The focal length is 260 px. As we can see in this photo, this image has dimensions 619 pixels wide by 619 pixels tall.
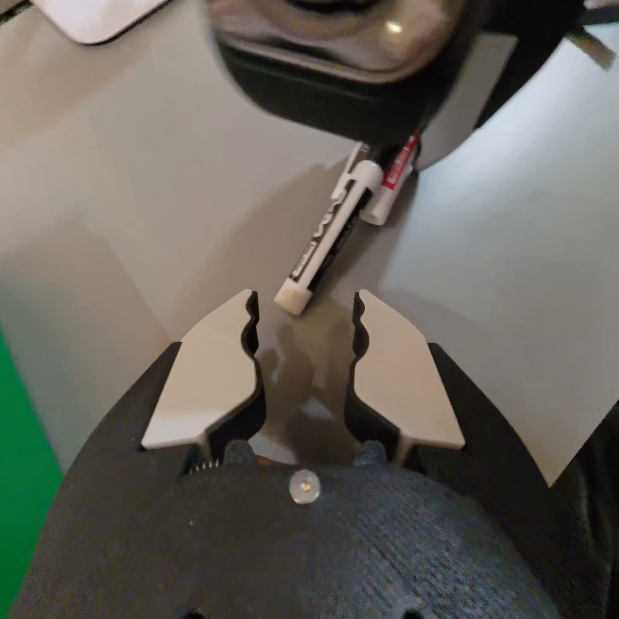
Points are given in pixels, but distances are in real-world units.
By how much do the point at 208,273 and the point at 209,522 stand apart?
15.4 cm

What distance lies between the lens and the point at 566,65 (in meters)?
0.198

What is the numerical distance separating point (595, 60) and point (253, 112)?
26.4 centimetres

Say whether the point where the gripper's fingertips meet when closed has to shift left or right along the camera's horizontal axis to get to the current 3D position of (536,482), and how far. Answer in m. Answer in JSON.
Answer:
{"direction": "right", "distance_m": 0.049}

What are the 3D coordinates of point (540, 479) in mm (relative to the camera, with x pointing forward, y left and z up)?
(55, -49, -36)

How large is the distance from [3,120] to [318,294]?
0.318 metres

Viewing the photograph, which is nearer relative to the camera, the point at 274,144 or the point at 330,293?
the point at 330,293

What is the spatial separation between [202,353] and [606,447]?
30.2 cm

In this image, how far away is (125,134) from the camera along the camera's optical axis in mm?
212

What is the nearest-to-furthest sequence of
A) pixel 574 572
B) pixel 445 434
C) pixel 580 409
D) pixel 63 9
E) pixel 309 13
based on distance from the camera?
pixel 309 13 < pixel 445 434 < pixel 580 409 < pixel 574 572 < pixel 63 9

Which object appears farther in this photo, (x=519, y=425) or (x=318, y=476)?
(x=519, y=425)

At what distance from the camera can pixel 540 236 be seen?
16.6 centimetres

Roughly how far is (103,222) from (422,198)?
0.232 metres

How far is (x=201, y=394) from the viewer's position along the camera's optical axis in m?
0.073

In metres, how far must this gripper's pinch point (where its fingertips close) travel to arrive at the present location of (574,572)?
0.262

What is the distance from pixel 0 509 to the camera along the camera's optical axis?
0.381 ft

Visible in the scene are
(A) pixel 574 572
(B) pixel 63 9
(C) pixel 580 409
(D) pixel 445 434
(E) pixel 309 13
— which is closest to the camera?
(E) pixel 309 13

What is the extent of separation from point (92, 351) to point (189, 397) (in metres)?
0.145

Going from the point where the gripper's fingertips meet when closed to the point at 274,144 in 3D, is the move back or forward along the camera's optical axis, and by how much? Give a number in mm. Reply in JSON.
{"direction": "forward", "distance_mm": 55}

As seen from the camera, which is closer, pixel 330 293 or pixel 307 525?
pixel 307 525

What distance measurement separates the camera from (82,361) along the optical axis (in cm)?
16.8

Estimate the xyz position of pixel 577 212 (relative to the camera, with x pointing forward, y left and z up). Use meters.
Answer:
(0.169, -0.174, 0.063)

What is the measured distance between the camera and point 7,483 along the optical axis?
0.124 m

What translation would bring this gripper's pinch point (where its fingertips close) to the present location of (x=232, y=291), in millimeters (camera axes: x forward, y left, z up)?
(28, 50, 3)

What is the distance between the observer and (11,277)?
0.612ft

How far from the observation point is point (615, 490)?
0.187 meters

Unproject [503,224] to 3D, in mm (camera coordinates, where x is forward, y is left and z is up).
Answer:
(171, -128, 56)
